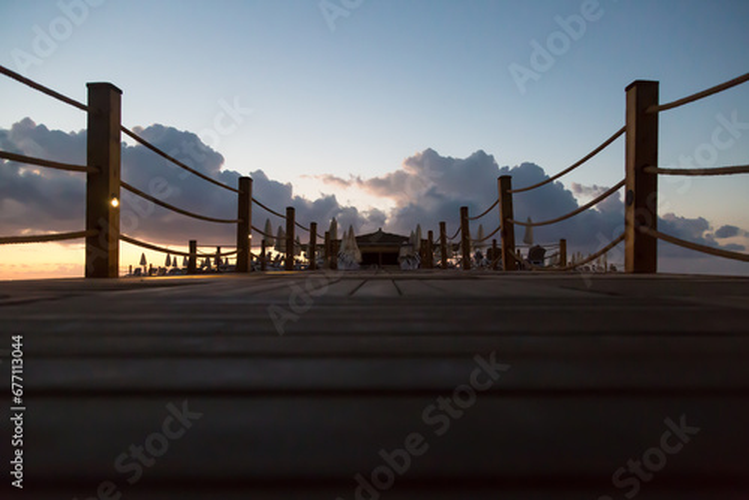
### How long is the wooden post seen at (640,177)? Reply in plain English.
Roughly 1.06 m at its longest.

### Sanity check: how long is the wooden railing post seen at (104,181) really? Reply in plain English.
Maybe 1.05 m.

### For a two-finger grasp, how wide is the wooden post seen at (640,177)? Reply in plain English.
Roughly 0.17 m.

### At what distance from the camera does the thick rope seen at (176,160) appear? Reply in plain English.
2.98 m or so.

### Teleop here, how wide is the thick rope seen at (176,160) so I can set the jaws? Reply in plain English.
roughly 0.03 m

